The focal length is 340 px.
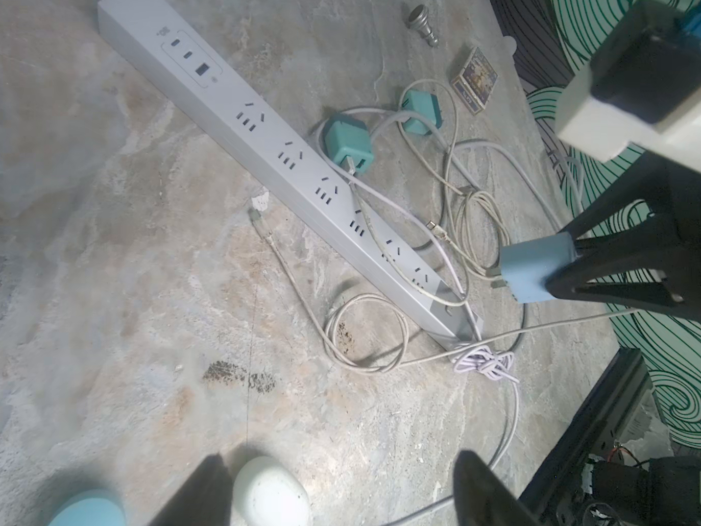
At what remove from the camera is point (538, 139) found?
2.000ft

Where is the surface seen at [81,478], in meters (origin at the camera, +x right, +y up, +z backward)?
(-0.170, -0.127, -0.208)

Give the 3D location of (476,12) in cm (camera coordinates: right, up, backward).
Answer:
(20.8, 38.8, -58.2)

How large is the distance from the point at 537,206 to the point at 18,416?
0.639 meters

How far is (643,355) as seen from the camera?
2.138 ft

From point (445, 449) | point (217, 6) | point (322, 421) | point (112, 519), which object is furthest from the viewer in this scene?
point (445, 449)

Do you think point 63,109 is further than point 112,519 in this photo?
Yes

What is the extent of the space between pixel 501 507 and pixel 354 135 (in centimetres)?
32.4

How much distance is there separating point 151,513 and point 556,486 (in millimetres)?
457

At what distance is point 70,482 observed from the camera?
0.205 meters

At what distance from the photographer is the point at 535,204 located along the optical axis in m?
0.559

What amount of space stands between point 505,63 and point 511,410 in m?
0.522

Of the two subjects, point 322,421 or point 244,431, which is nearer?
point 244,431

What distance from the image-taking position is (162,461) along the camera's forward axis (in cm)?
23.2

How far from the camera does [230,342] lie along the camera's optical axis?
272mm

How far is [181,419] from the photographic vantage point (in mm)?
244

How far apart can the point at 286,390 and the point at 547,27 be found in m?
0.722

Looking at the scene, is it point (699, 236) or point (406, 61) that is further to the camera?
point (406, 61)

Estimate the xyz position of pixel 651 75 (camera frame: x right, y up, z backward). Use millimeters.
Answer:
(109, 63, -129)

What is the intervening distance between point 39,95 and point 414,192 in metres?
0.347

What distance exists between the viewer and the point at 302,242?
32.3cm

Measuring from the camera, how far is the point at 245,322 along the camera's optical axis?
0.923 ft

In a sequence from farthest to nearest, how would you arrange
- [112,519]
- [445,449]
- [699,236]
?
[445,449]
[112,519]
[699,236]
